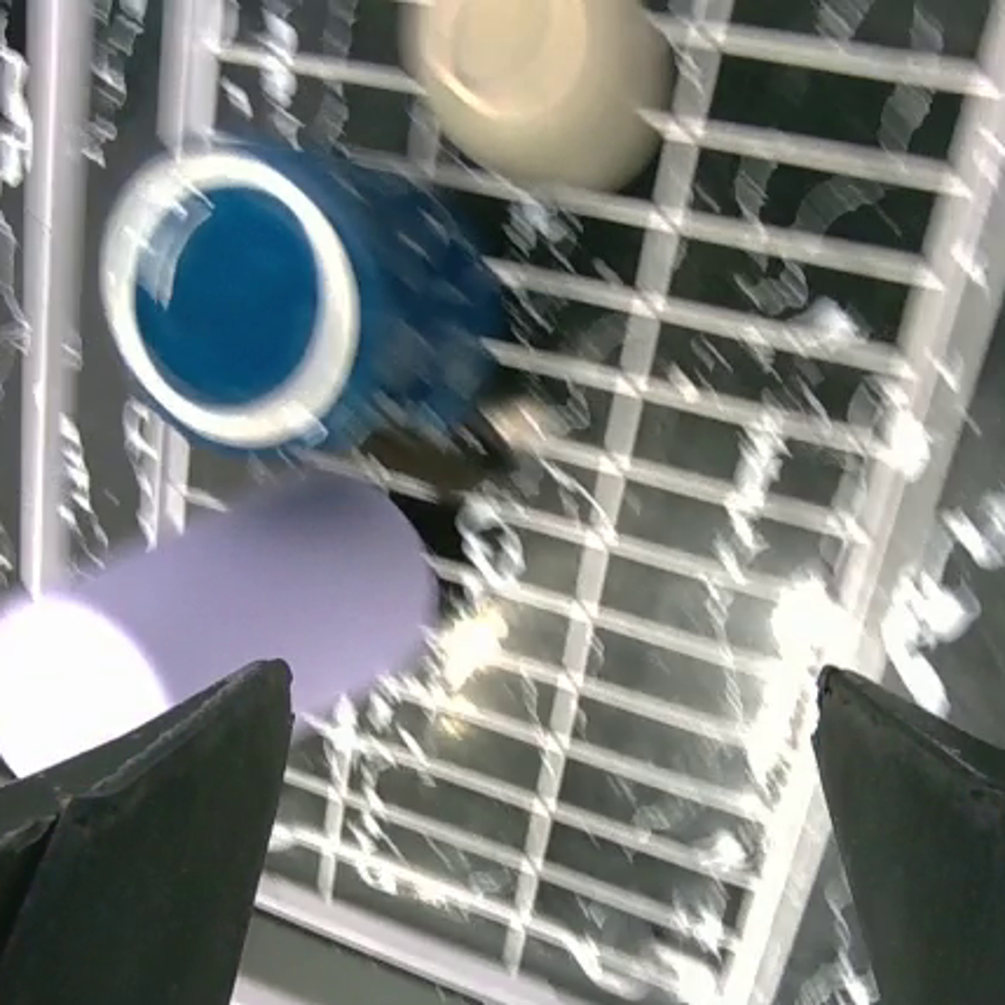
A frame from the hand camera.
Edge to edge, the dark blue mug at 301,303 spans 0.073 meters.
The estimated depth of the lavender tumbler at 310,575 from the camera is 0.275 meters.
